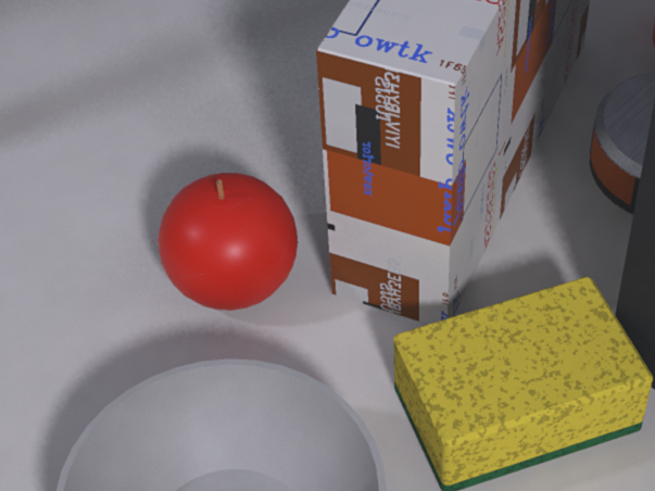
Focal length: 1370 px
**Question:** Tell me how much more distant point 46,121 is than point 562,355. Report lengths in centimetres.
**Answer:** 16.8 cm.

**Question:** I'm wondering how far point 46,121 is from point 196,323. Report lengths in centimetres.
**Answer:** 17.0 cm.

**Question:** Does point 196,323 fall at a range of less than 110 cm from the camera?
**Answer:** Yep.

